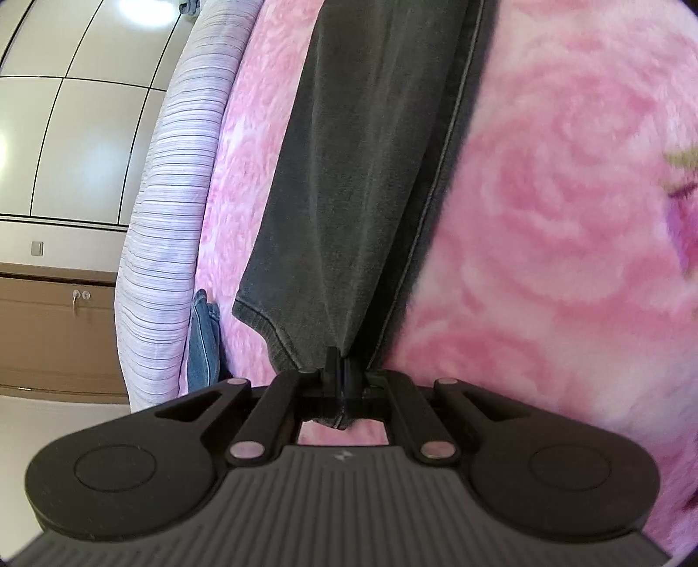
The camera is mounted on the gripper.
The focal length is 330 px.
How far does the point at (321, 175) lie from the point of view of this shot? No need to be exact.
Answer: The point at (321, 175) sits about 184 mm away.
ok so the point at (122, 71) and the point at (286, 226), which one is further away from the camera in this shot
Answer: I'd go with the point at (122, 71).
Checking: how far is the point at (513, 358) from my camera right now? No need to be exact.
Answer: 101 mm, roughly.
